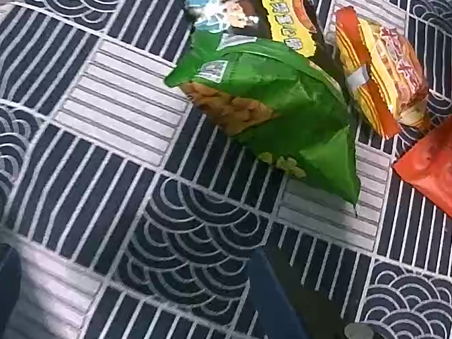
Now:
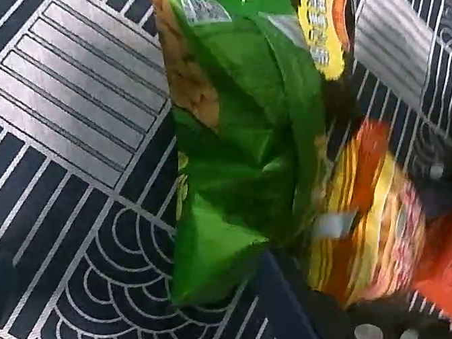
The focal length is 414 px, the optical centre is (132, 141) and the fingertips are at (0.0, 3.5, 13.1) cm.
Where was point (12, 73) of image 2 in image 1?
[77, 101]
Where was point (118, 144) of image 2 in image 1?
[157, 136]
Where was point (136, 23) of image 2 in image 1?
[157, 55]
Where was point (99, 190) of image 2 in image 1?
[149, 168]
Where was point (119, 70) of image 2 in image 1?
[151, 88]
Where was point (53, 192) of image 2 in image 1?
[115, 174]
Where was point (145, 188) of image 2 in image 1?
[182, 162]
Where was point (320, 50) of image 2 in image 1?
[293, 40]
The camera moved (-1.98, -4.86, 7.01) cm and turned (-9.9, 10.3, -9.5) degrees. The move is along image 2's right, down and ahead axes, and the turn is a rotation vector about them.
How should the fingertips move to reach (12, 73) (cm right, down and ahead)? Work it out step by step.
Same point in image 1: (77, 101)
Lens distortion: small
With the camera's turn undone = (77, 101) rotated by (9.9, -10.3, 9.5) degrees = (10, 8)
Shift in y = 8 - 73 = -65 px
Pixels from centre = 8 - 141 = -133 px
Depth = (focal length · move down - pixels from centre · move ahead) / shift = (414 · (-4.86) - (-133) · 7.01) / (-65) = (-2012.04 - (-932.33)) / (-65) = -1079.71 / (-65) = 16.6 cm
Right of the camera ≈ -5.0 cm
Down from the camera ≈ -2.8 cm
From the fingertips = (right, down, depth) - fingertips = (-5.0, -2.8, 16.6) - (0.0, 3.5, 13.1) = (-5.0, -6.3, 3.5) cm
Between the fingers? no
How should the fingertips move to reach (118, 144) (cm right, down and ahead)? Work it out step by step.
Same point in image 1: (157, 136)
Lens distortion: small
With the camera's turn undone = (157, 136) rotated by (9.9, -10.3, 9.5) degrees = (89, 62)
Shift in y = 62 - 144 = -82 px
Pixels from centre = 62 - 141 = -79 px
Depth = (focal length · move down - pixels from centre · move ahead) / shift = (414 · (-4.86) - (-79) · 7.01) / (-82) = (-2012.04 - (-553.79)) / (-82) = -1458.25 / (-82) = 17.8 cm
Right of the camera = (x - centre x) · depth / focal length = (118 - 132) · 17.8 / 414 = -0.6 cm
Down from the camera = (y - centre y) · depth / focal length = (144 - 141) · 17.8 / 414 = 0.1 cm
From the fingertips = (right, down, depth) - fingertips = (-0.6, 0.1, 17.8) - (0.0, 3.5, 13.1) = (-0.6, -3.4, 4.7) cm
Between the fingers? no
